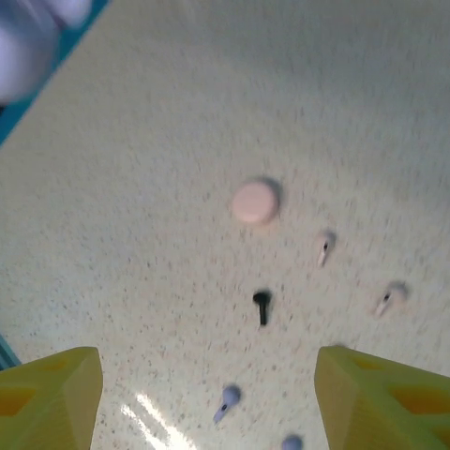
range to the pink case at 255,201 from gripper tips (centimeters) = 30
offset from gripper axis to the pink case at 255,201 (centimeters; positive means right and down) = 5, 7
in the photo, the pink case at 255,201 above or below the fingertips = above
